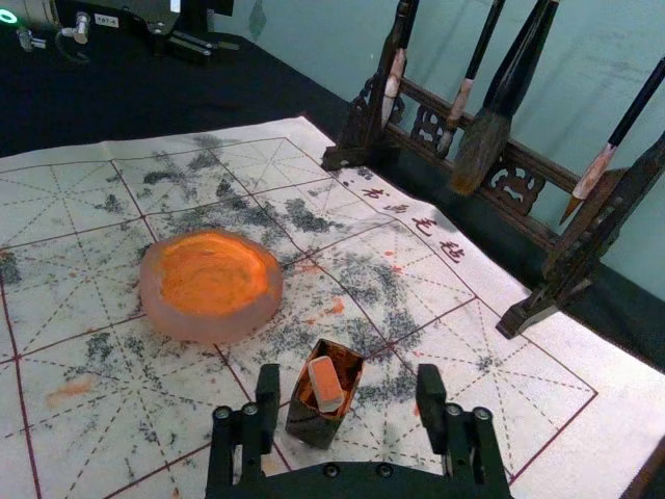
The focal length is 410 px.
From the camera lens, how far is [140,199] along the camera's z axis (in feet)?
1.158

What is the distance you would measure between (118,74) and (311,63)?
294 millimetres

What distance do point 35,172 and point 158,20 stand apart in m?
0.171

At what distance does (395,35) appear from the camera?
37.8 cm

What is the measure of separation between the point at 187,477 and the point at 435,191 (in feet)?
1.174

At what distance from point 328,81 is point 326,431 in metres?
0.580

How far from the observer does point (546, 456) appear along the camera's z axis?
0.230m

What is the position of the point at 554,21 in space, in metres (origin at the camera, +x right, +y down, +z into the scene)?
(0.211, -0.215, 0.381)

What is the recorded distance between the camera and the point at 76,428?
0.660 ft

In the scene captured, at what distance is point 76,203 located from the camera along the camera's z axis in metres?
0.334

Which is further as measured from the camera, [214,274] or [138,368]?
[214,274]

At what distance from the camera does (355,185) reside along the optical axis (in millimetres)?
435

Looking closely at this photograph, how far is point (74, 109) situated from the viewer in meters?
0.459

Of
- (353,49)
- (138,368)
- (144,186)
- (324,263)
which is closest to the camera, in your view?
(138,368)

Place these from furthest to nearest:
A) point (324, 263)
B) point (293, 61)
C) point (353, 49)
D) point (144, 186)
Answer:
1. point (293, 61)
2. point (353, 49)
3. point (144, 186)
4. point (324, 263)

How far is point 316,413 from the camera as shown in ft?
0.612

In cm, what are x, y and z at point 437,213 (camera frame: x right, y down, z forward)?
(10.5, -3.5, 39.8)

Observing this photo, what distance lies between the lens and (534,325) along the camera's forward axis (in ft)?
1.018

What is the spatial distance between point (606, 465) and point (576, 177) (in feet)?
0.591

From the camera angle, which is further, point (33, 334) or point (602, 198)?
point (602, 198)

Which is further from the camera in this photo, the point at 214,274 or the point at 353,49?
the point at 353,49

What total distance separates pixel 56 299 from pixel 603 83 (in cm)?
46.9

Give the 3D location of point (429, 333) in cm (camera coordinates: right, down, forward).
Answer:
(7.0, 5.9, 28.8)
